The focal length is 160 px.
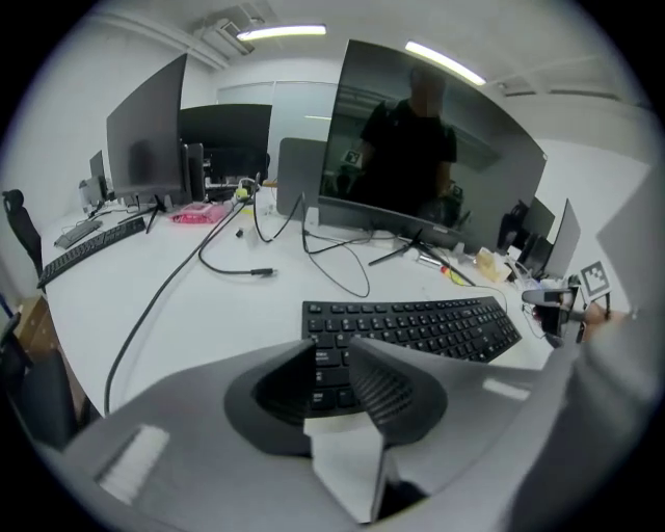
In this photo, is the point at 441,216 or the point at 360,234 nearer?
the point at 441,216

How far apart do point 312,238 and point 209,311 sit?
0.958ft

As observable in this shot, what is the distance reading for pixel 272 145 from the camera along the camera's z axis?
2127 mm

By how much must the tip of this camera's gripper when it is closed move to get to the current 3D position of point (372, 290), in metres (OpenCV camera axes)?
(0.063, -0.005, 0.179)

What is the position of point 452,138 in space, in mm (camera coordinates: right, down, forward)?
(260, -279, 240)

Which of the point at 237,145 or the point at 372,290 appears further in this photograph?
the point at 237,145

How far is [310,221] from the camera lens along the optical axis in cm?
49.5

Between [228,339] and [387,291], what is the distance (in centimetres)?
27.3

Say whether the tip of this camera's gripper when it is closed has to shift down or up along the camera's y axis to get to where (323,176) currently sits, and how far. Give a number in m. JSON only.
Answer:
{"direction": "up", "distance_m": 0.246}

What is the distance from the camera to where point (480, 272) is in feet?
1.46

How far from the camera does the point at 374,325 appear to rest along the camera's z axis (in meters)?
0.19

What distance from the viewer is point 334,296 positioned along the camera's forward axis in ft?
0.86

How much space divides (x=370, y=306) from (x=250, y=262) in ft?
0.79

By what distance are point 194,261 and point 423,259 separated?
55.1 centimetres

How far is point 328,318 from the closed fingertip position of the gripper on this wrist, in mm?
84

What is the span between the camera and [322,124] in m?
1.96

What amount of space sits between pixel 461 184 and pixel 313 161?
402 millimetres

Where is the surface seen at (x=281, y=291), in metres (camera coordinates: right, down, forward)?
(-0.089, 0.044, 0.249)

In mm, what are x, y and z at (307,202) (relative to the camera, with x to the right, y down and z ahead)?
(-88, -199, 472)

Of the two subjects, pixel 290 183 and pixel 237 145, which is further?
pixel 237 145

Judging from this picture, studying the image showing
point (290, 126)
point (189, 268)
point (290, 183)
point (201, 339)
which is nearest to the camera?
point (201, 339)

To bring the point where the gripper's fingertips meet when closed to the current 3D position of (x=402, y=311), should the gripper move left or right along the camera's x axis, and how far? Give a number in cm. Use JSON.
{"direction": "right", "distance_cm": 9.3}

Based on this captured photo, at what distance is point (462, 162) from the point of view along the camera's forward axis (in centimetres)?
27.2

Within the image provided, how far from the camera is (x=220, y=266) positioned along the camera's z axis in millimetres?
266

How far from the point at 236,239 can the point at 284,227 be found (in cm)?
12.8

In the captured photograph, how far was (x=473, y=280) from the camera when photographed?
393 millimetres

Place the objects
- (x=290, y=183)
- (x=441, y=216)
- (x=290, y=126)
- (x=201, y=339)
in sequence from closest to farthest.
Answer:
(x=201, y=339) → (x=441, y=216) → (x=290, y=183) → (x=290, y=126)
